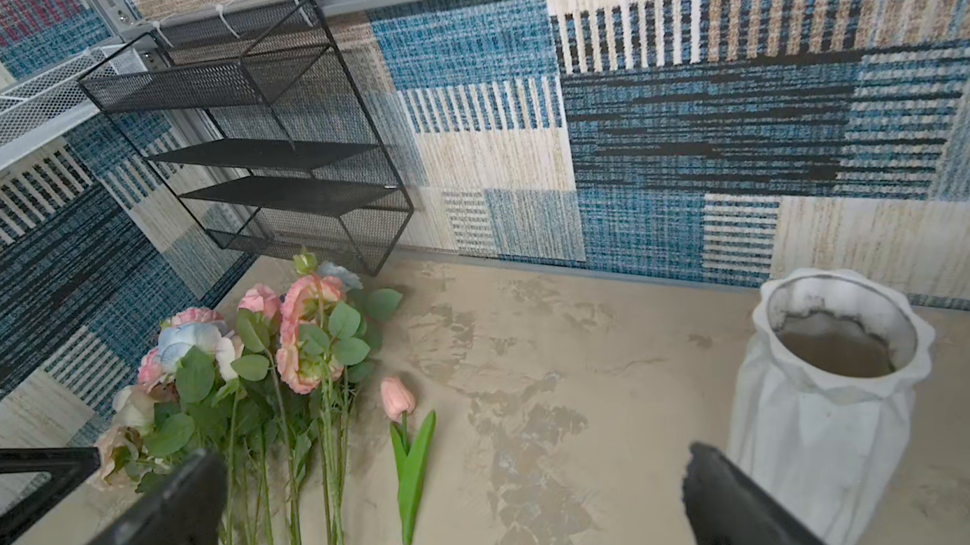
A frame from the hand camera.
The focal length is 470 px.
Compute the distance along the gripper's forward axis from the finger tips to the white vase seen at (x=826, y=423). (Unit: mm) Roughly 104 mm ahead of the tips.
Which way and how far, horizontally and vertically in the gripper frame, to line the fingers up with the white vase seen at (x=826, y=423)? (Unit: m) It's 0.182 m right and 0.102 m down in the gripper's frame.
